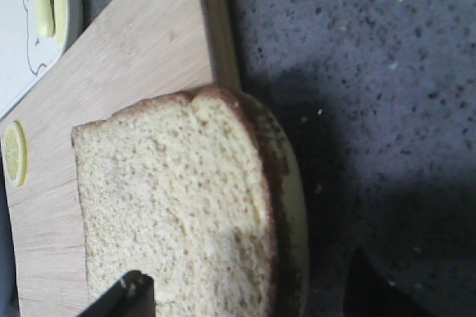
In the gripper's forward direction, the gap from the tips to the light wooden cutting board near <147, 48> measures 115 millimetres.
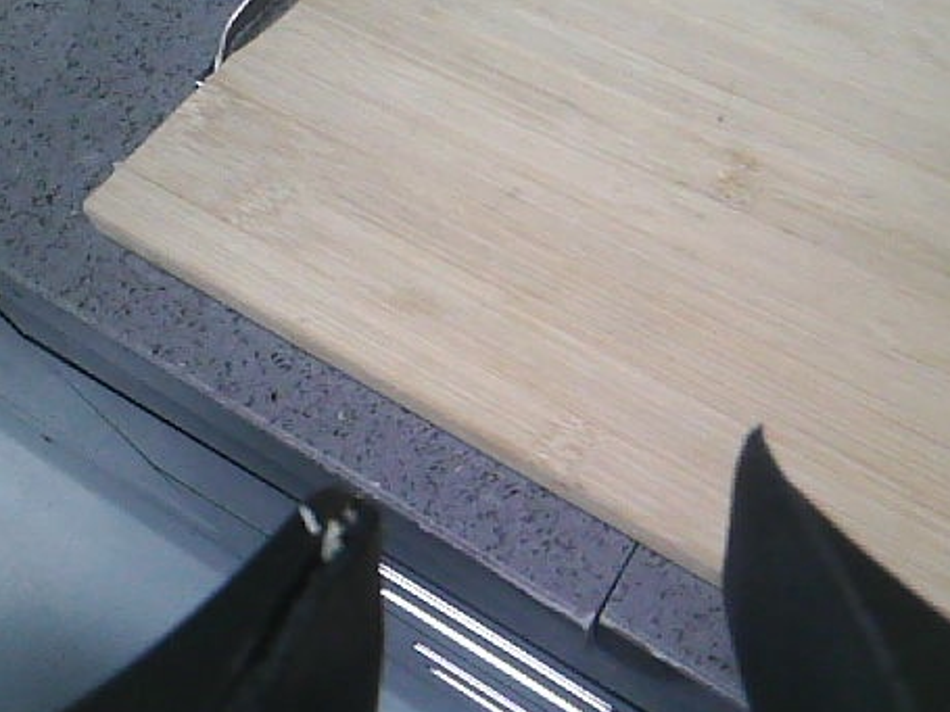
In the gripper's forward direction, the gap from the tips to the light wooden cutting board near <665, 184> measures 236 millimetres.
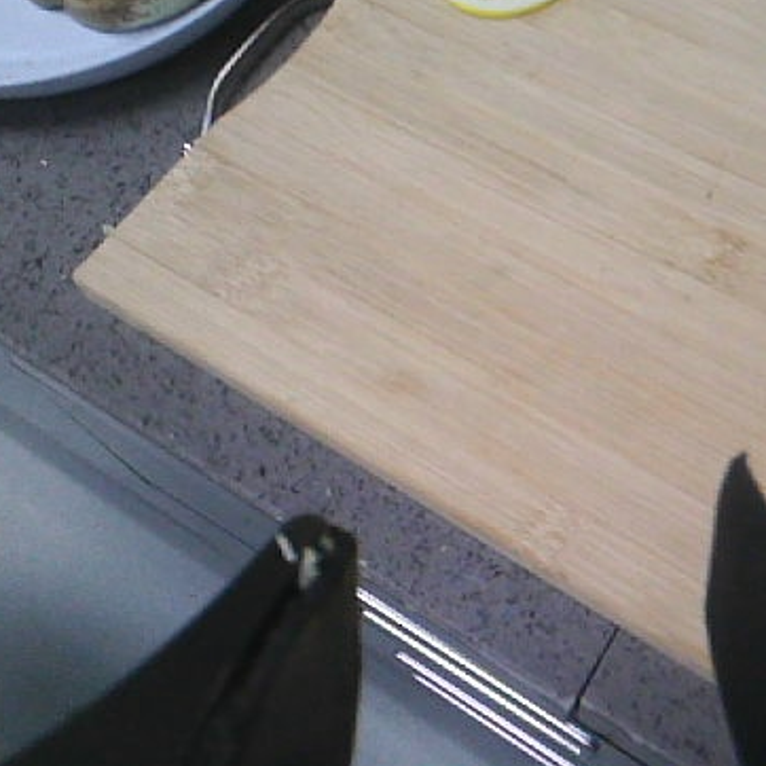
In the gripper's forward direction, the gap from the tips to the light wooden cutting board near <646, 229> measures 244 millimetres.
